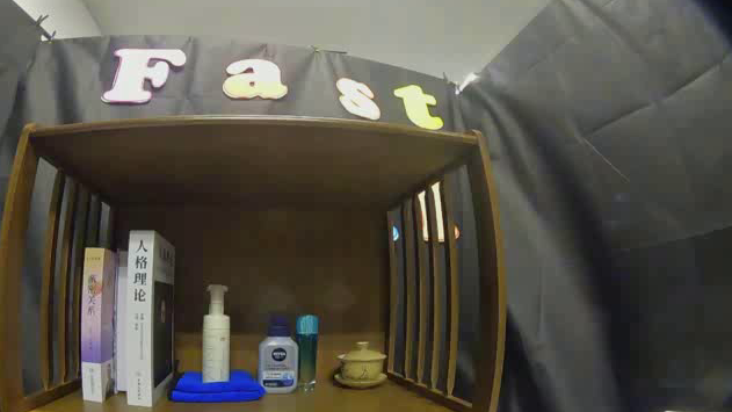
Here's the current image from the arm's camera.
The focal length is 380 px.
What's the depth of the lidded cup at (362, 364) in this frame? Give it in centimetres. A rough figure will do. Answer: 56 centimetres, roughly.
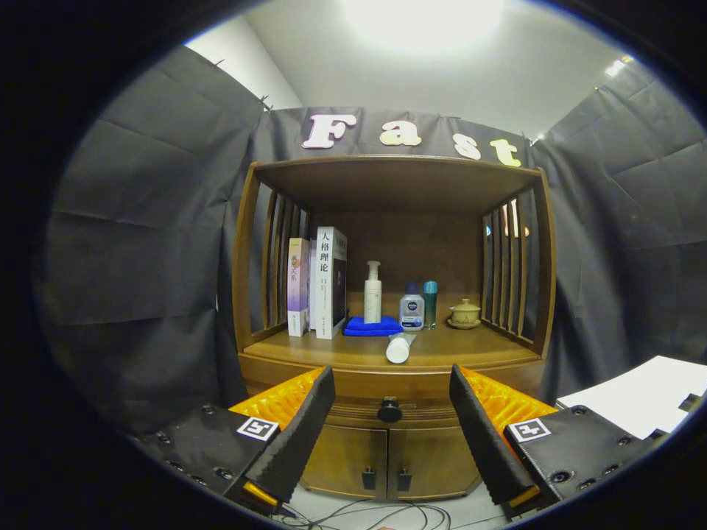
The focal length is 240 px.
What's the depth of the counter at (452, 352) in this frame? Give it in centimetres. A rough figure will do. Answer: 38 centimetres, roughly.
